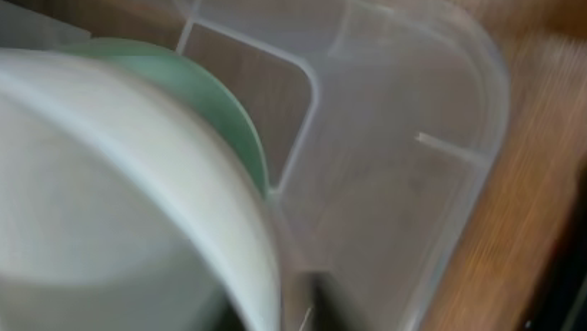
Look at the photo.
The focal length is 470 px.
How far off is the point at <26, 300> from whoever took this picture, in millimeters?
It's 122 mm away.
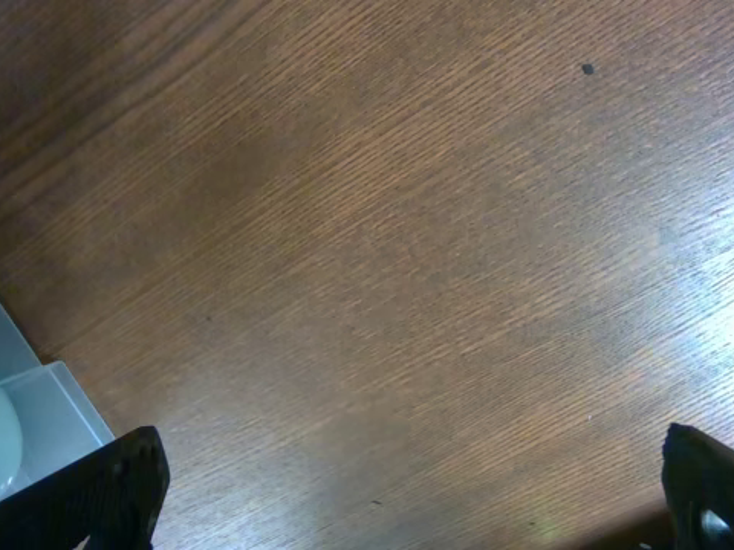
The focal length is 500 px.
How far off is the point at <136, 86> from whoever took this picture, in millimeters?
It's 239 mm away.
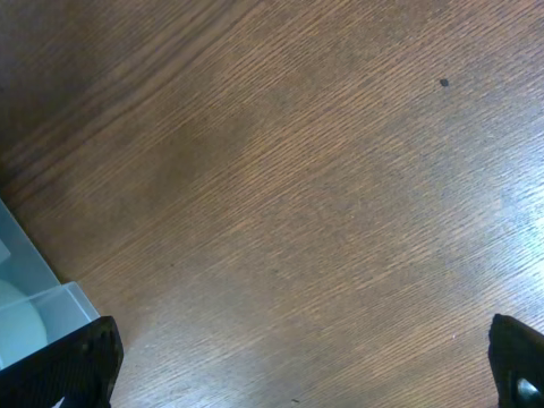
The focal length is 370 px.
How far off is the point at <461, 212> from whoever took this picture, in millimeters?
It's 216 mm away.
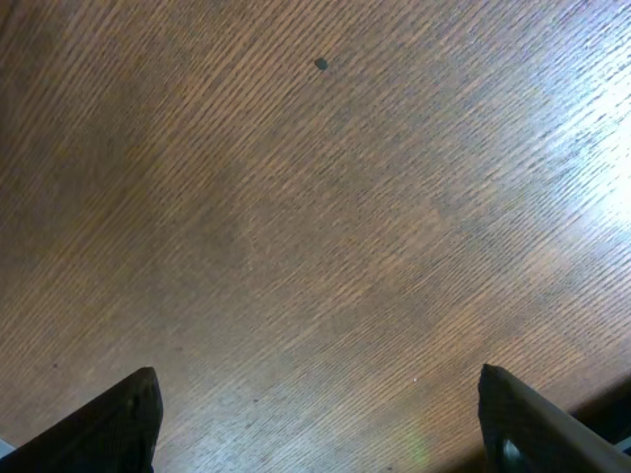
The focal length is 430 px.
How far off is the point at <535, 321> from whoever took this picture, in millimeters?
It's 204 mm away.
